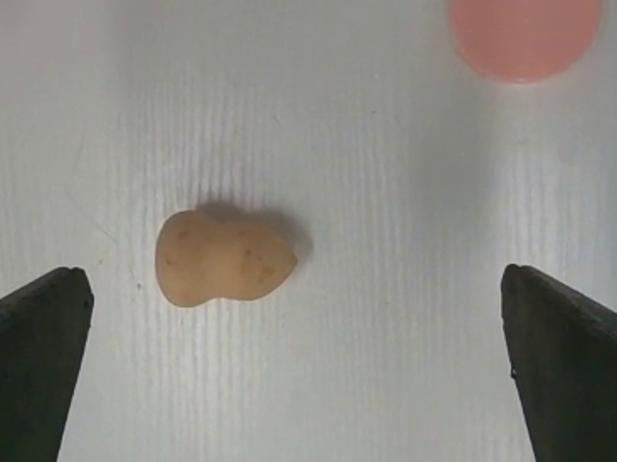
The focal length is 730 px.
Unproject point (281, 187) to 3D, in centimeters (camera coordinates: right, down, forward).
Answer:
(-1.1, -1.9, 30.5)

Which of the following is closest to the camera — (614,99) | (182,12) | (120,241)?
(614,99)

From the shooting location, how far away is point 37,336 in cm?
12.1

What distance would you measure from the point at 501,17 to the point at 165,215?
0.525ft

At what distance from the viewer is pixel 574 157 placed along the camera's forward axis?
0.935 ft

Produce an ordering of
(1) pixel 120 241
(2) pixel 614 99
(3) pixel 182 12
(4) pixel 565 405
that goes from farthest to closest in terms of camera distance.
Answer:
(1) pixel 120 241
(3) pixel 182 12
(2) pixel 614 99
(4) pixel 565 405

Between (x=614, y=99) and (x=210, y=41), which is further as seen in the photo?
(x=210, y=41)

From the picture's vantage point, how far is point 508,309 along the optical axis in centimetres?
14.7

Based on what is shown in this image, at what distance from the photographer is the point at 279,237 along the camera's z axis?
0.975 feet

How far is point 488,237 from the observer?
0.295 meters

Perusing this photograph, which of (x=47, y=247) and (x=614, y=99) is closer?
(x=614, y=99)

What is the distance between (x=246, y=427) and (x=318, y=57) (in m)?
0.164

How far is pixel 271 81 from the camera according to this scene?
299 millimetres

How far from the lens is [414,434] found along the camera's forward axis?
314mm

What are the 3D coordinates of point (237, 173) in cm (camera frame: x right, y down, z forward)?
(-3.0, -2.4, 30.7)

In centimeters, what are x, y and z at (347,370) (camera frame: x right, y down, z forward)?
(1.6, 5.9, 31.4)

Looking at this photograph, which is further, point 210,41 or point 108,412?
point 108,412

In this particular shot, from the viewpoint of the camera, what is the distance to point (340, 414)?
317mm

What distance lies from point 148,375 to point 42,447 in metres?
0.208

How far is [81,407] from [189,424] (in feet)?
0.170

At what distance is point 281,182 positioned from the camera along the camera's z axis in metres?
0.305

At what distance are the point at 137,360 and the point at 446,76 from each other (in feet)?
0.600

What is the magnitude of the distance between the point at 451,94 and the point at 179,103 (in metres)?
0.113
